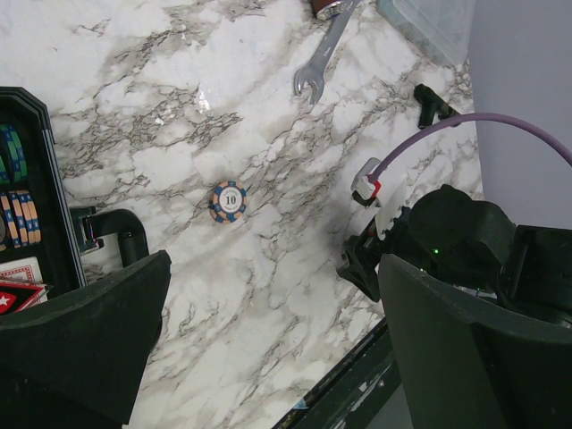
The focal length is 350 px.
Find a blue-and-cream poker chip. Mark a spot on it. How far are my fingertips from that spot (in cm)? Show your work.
Where the fingertips would meet: at (273, 262), depth: about 14.9 cm
Blue-and-cream poker chip: at (229, 201), depth: about 37.4 cm
Forward = object depth - fingertip depth = 37.4 - 14.9 = 22.5 cm
Right of the fingertips: about -5.7 cm
Down from the fingertips: about -3.7 cm
Distance = sqrt(forward^2 + right^2 + down^2) = sqrt(22.5^2 + (-5.7)^2 + (-3.7)^2) = 23.5 cm
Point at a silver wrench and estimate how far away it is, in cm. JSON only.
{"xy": [310, 73], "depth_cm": 43.6}
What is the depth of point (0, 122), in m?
0.23
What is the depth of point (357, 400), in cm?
55.8
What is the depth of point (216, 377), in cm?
39.4
